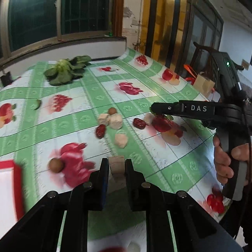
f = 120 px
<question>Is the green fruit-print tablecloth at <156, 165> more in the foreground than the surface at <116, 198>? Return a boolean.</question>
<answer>False</answer>
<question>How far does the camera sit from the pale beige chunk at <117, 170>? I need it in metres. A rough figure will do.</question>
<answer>0.12 metres, roughly.</answer>
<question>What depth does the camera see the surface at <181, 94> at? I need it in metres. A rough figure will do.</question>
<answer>It's 0.37 metres away.</answer>
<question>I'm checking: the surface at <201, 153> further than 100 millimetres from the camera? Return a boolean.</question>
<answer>True</answer>
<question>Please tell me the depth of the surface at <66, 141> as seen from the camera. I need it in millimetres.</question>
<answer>Close to 198 millimetres.</answer>
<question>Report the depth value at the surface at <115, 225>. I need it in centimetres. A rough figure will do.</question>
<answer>Its depth is about 11 centimetres.</answer>
